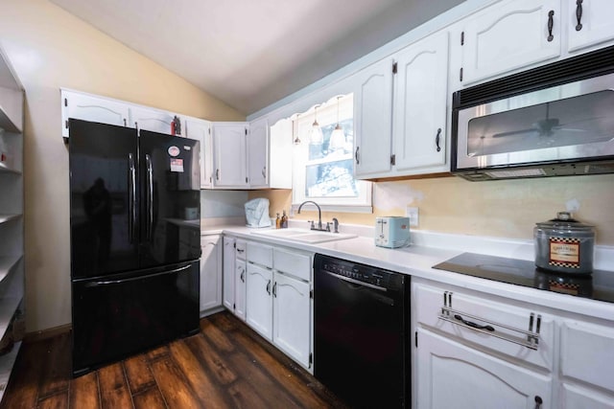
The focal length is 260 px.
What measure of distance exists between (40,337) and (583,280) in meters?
3.70

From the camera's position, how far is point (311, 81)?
98.8 inches

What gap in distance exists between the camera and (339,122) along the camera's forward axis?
8.09 feet

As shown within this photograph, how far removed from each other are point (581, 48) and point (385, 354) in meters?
1.55

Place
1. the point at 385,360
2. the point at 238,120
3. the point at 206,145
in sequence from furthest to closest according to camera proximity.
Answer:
1. the point at 238,120
2. the point at 206,145
3. the point at 385,360

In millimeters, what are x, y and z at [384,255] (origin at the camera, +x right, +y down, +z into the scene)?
(429, 283, 1429)

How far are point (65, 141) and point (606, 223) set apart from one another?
3793 millimetres

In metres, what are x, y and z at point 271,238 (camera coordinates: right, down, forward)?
(-0.28, 0.27, 2.01)

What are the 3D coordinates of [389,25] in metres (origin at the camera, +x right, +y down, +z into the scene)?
(0.55, -1.21, 1.73)

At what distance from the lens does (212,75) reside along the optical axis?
9.12 ft

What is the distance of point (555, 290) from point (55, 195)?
3419mm

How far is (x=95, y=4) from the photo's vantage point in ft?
7.05

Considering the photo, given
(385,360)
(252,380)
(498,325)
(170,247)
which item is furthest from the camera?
(170,247)

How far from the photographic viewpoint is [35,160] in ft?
7.20

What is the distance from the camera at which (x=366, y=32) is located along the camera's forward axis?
1.83 m

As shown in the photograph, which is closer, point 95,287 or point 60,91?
point 95,287

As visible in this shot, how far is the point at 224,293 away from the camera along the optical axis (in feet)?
8.74

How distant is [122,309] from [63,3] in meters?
2.65

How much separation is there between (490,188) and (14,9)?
12.6 feet

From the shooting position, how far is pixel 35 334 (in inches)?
86.5

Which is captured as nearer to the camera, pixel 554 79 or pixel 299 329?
pixel 554 79

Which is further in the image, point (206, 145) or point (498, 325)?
point (206, 145)

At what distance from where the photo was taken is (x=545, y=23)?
109 centimetres
